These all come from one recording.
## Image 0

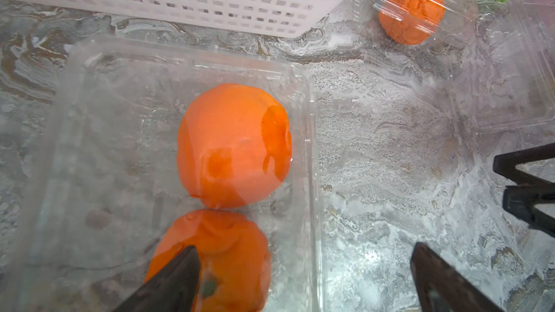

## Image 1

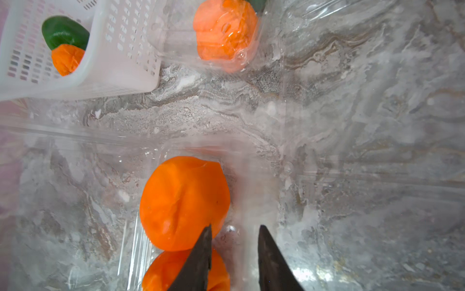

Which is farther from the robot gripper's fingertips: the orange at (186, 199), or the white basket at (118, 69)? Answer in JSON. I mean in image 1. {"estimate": "white basket"}
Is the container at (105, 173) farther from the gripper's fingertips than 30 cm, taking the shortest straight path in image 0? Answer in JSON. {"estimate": false}
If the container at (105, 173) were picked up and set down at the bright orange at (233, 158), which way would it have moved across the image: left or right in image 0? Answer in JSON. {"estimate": "right"}
